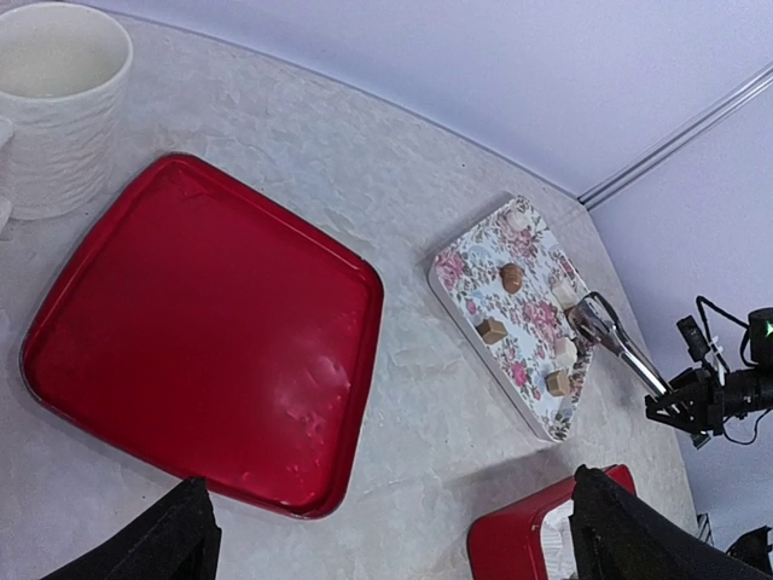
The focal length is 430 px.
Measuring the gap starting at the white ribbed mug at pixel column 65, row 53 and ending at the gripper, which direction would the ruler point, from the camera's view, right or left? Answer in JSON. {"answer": "right"}
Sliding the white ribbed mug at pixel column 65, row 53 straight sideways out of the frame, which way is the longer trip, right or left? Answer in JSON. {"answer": "right"}
